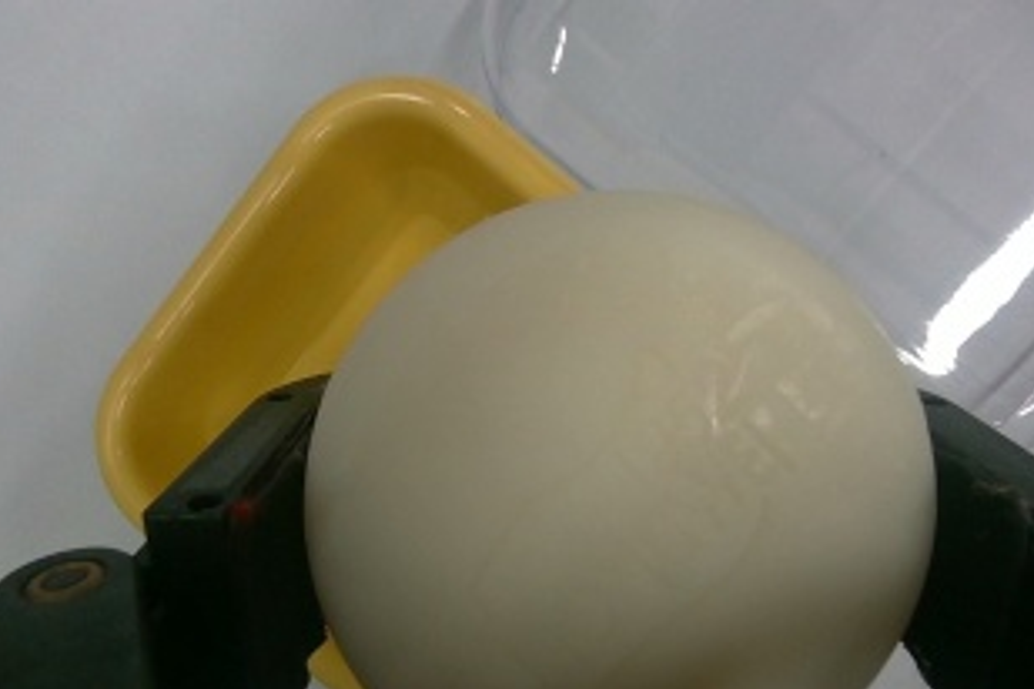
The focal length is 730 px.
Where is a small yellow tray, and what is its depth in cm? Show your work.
Position in the image: (272, 265)
Opposite edges: (98, 413), (489, 115)
Size in pixels = √((489 − 98)² + (413 − 115)²) = 492 px
Real size ≈ 8.7 cm
Distance = focal length × real size / size in pixels = 730 × 8.7 / 492 = 12.9 cm
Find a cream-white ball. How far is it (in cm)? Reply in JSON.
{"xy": [624, 503], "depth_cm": 6.8}
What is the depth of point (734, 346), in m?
0.068
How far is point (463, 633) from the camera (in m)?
0.071
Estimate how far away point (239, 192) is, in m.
0.157
